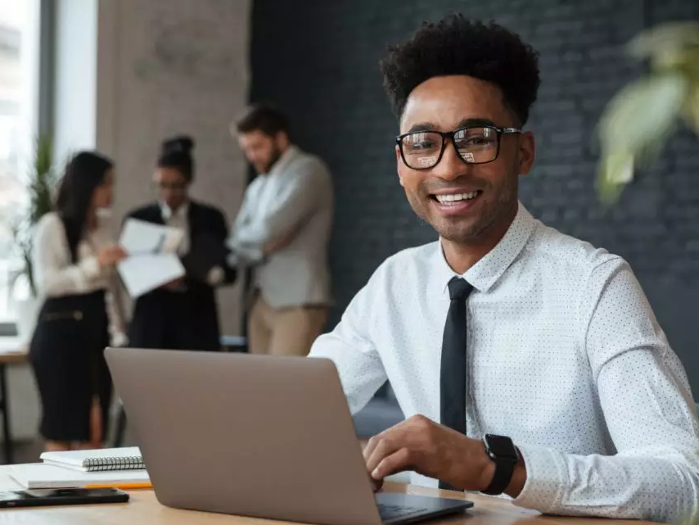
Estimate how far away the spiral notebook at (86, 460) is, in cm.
150.8
